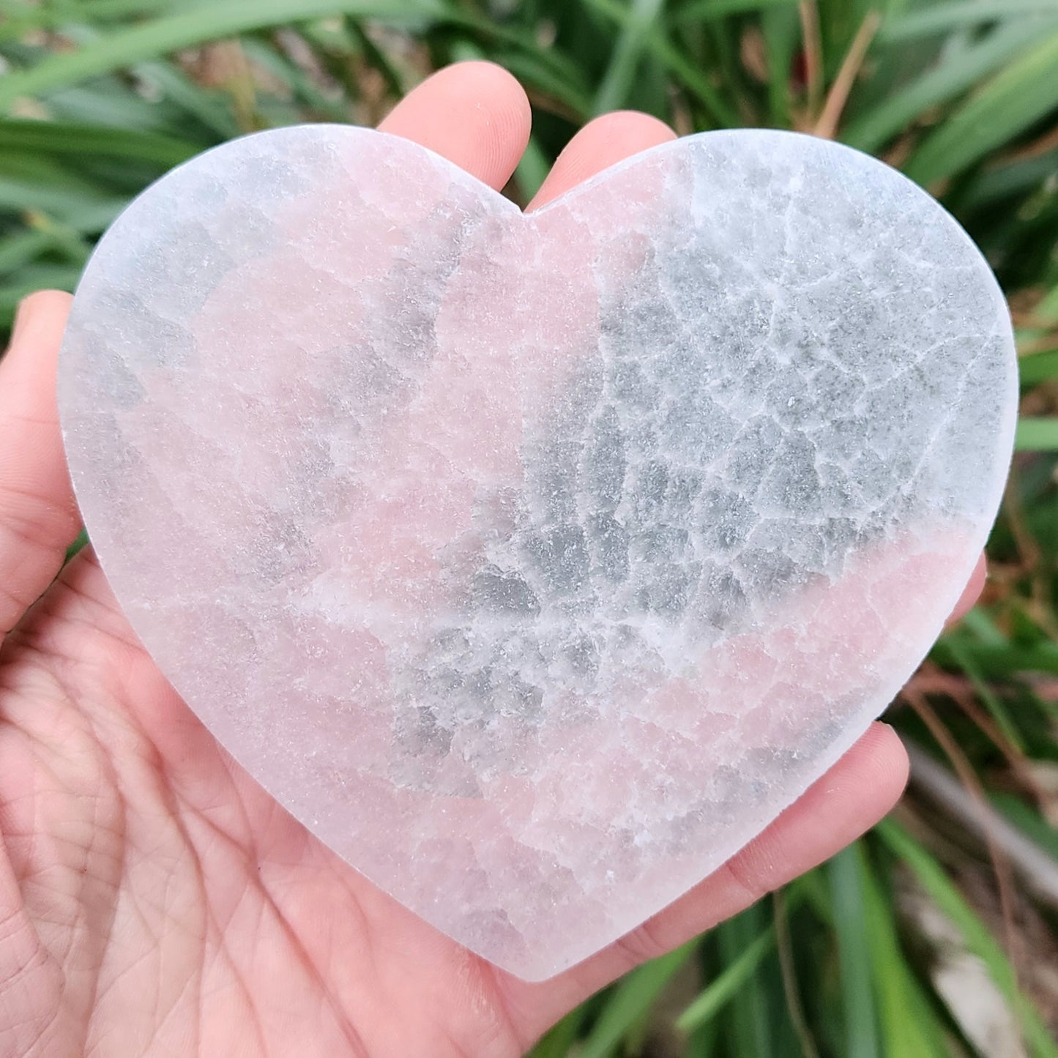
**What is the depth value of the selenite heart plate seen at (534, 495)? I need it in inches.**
6.4 in.

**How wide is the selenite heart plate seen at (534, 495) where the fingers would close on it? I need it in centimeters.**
10.6 cm.

